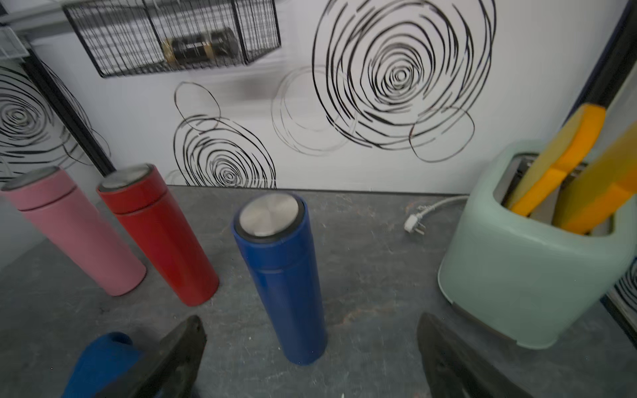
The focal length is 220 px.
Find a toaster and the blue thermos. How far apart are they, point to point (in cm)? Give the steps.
Toaster: pixel (523, 275), depth ≈ 22.6 cm
Blue thermos: pixel (286, 275), depth ≈ 18.4 cm
Difference in the image plane ≈ 23.7 cm
Depth difference = 22.6 - 18.4 = 4.2 cm
Total distance = sqrt(difference in the image plane^2 + depth difference^2) = sqrt(23.7^2 + 4.2^2) = 24.1 cm
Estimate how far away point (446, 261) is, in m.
0.31
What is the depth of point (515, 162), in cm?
29.9
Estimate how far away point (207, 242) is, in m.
0.49
